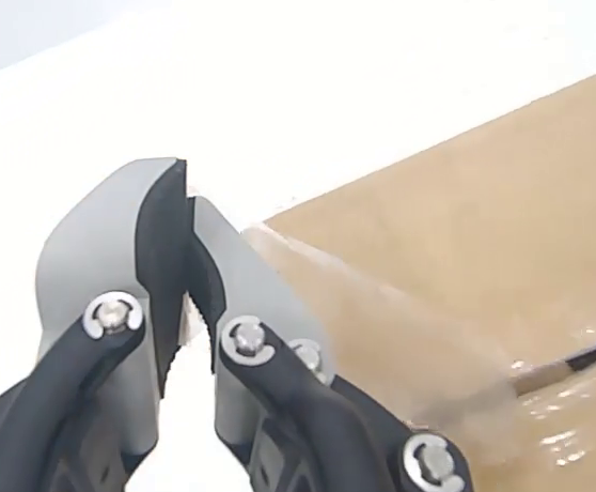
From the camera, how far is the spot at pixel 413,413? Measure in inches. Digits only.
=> 10
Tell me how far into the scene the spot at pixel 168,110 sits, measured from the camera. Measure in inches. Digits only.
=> 20
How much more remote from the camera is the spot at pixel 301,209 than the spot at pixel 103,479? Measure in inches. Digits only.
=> 8
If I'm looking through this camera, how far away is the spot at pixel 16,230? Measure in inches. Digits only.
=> 19
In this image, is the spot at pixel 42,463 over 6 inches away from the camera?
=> no
